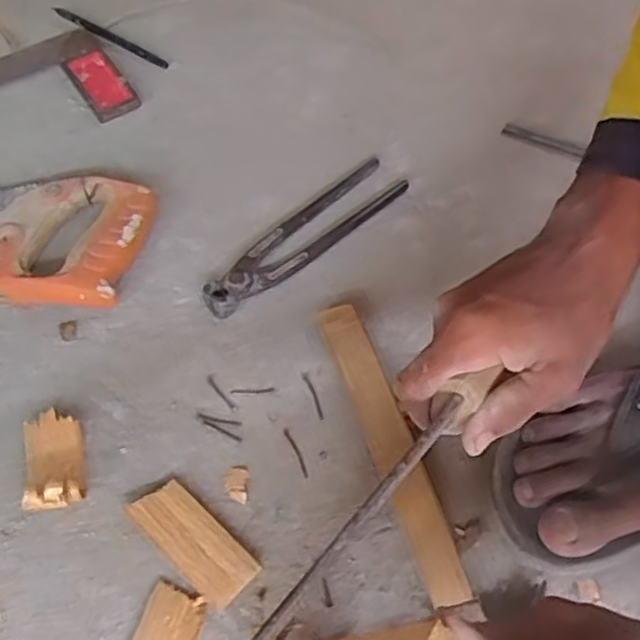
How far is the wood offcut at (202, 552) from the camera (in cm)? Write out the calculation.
Opposite edges: (146, 494), (242, 591)
Real size ≈ 8.3 cm
Apparent size = √((242 - 146)² + (591 - 494)²) = 136 px
Focal length ≈ 680 px
Depth = focal length × real size / apparent size = 680 × 8.3 / 136 = 41.5 cm
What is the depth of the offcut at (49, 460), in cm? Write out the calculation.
Opposite edges: (52, 407), (52, 509)
Real size ≈ 6.3 cm
Apparent size = 509 - 407 = 102 px
Depth = focal length × real size / apparent size = 680 × 6.3 / 102 = 42.0 cm
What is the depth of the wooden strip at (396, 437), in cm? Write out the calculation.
Opposite edges: (334, 306), (456, 605)
Real size ≈ 21.0 cm
Apparent size = √((456 - 334)² + (605 - 306)²) = 323 px
Depth = focal length × real size / apparent size = 680 × 21.0 / 323 = 44.2 cm
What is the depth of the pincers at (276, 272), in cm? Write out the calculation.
Opposite edges: (214, 317), (401, 180)
Real size ≈ 18.1 cm
Apparent size = √((401 - 214)² + (317 - 180)²) = 232 px
Depth = focal length × real size / apparent size = 680 × 18.1 / 232 = 53.1 cm
